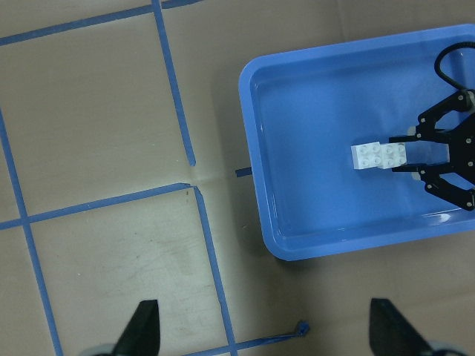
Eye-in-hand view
Query: From the tips of the fingers, how far forward along the approach axis is the blocks?
A. 30.1 cm
B. 21.1 cm
Result: A.
Query: Shift the hand to face the blocks: how much over and up or down?
A. 16.7 cm to the right / 5.6 cm down
B. 16.7 cm to the left / 5.6 cm down
C. 16.7 cm to the right / 5.6 cm up
D. 16.7 cm to the left / 5.6 cm up
Result: C.
Query: Give me the fingertip distance to the tray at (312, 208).
A. 32.8 cm
B. 15.5 cm
Result: A.
